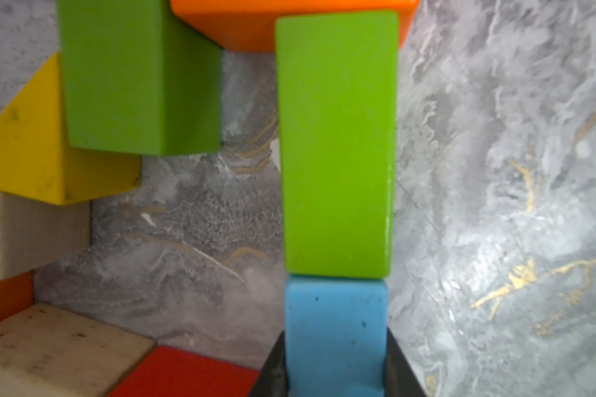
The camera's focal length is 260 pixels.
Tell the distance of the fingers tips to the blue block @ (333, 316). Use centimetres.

3.1

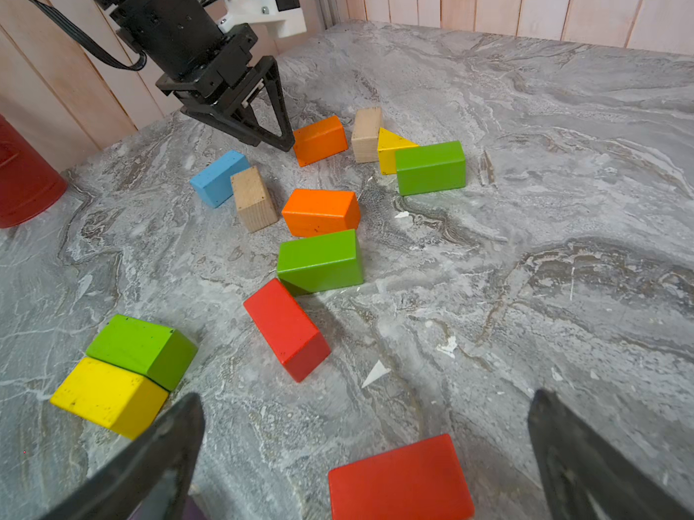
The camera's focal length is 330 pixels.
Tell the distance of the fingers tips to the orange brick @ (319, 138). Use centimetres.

30.8

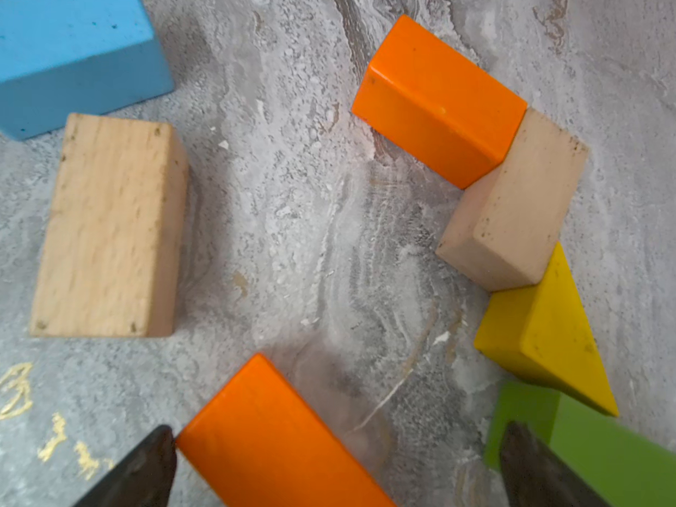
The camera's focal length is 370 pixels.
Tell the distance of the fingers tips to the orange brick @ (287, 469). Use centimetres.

1.6

